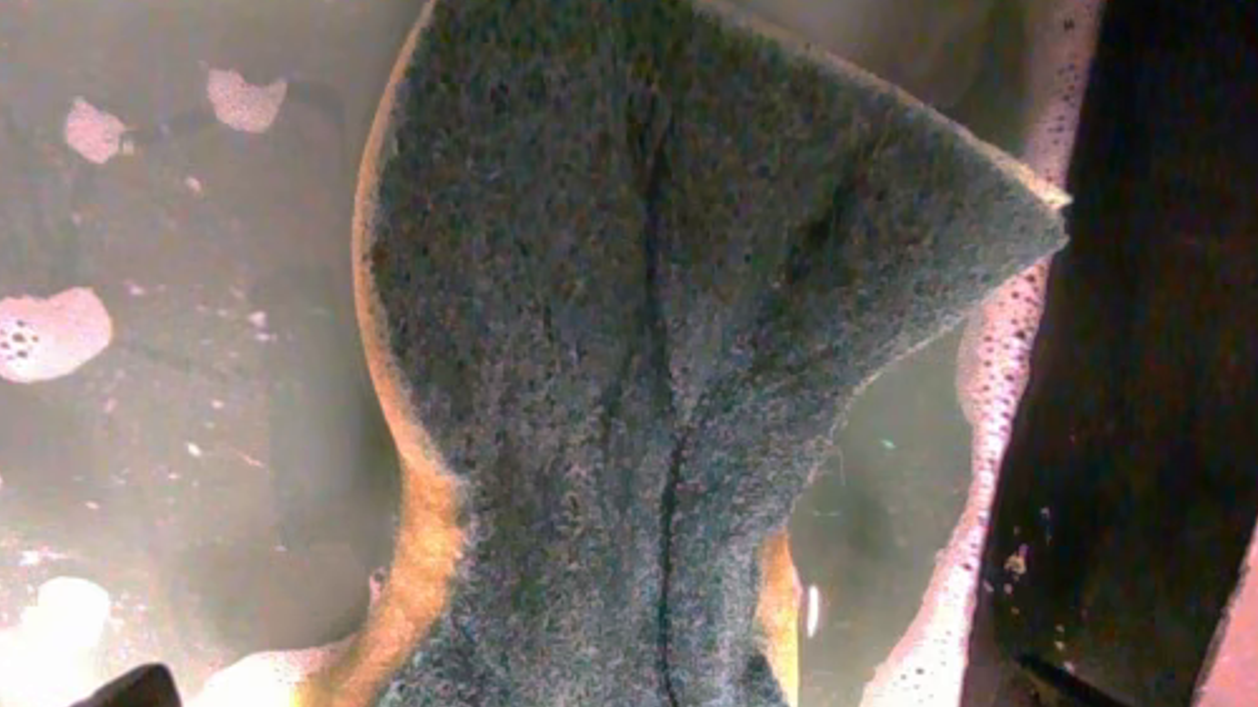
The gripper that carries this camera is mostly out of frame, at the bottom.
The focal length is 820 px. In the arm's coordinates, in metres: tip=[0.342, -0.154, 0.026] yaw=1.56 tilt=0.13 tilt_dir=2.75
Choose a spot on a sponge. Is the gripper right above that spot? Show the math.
Sponge: at (683, 225)
Where the gripper would land: (584, 690)
Error right in the image ≈ 0.010 m
Error up in the image ≈ 0.053 m
Image right, in the arm's axes = (cos(yaw), sin(yaw)) = (cos(1.56), sin(1.56)) = (0.011, 1.000)
Image up, in the arm's axes = (-sin(yaw), cos(yaw)) = (-1.000, 0.011)
Move = error right · image right + error up · image up = 0.010 · (0.011, 1.000) + 0.053 · (-1.000, 0.011) = (-0.053, 0.011) m
Target = tip + move = (0.342, -0.154) + (-0.053, 0.011) = (0.289, -0.143) m
Distance to move = √((-0.053)² + 0.011²) = 0.054 m
Lined up (within 0.02 m)? 0.054 ≥ 0.02, so no
